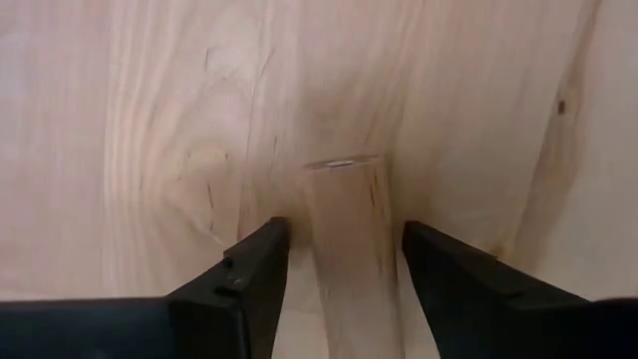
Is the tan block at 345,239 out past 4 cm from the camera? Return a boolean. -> true
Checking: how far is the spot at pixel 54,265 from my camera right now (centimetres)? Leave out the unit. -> 10.1
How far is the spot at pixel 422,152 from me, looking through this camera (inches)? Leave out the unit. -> 3.7
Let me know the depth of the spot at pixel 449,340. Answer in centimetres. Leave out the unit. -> 8.1
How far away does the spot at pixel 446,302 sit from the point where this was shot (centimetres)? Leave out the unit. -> 8.2
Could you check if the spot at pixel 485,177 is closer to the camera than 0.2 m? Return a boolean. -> true
